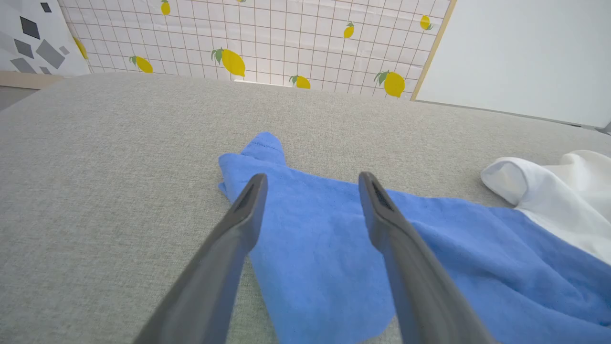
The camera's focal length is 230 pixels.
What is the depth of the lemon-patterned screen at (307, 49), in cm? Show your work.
True size ≈ 122.8 cm
Edge pixels: (86, 49), (431, 49)
Size in pixels = 431 − 86 = 345 px
Depth = focal length × true size / size in pixels = 230 × 122.8 / 345 = 81.9 cm
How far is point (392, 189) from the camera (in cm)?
21.3
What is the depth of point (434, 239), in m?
0.156
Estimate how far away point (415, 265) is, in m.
0.067
